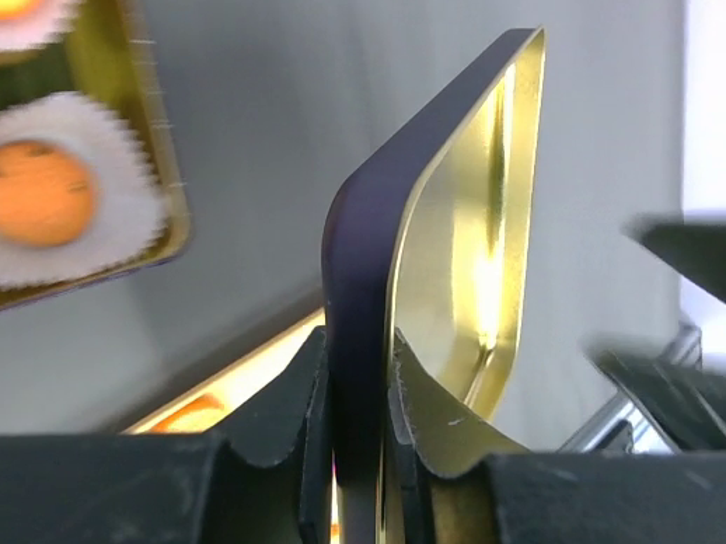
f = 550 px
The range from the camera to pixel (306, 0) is 290 millimetres.
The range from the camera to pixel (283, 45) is 286 millimetres.
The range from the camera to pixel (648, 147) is 574 millimetres.
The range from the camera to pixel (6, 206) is 207 millimetres.
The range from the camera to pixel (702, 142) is 645 millimetres.
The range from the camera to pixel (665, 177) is 614 millimetres.
